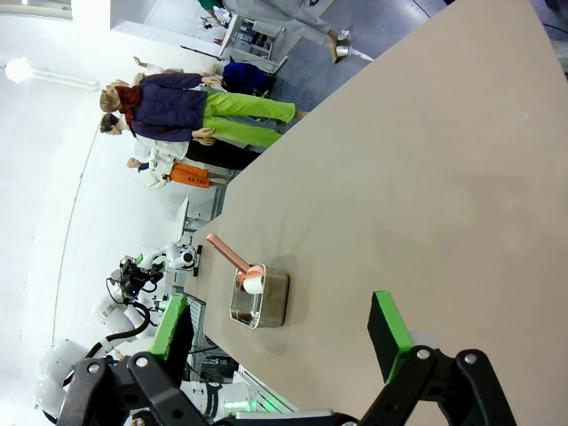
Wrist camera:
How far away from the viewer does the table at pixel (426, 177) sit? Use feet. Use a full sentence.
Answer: The table at pixel (426, 177) lies at roughly 1.2 feet from the camera.
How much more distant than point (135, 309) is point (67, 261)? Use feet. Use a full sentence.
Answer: From the viewpoint, point (67, 261) is farther than point (135, 309) by approximately 9.3 feet.
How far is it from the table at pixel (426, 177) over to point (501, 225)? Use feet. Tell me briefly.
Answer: The table at pixel (426, 177) and point (501, 225) are 0.4 feet apart.
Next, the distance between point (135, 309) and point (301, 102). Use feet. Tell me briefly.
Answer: The 3D distance between point (135, 309) and point (301, 102) comes to 8.3 feet.
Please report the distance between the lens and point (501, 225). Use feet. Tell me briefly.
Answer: Point (501, 225) sits 0.8 feet from the camera.
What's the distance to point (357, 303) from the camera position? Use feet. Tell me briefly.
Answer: The image puts point (357, 303) at a depth of 1.4 feet.
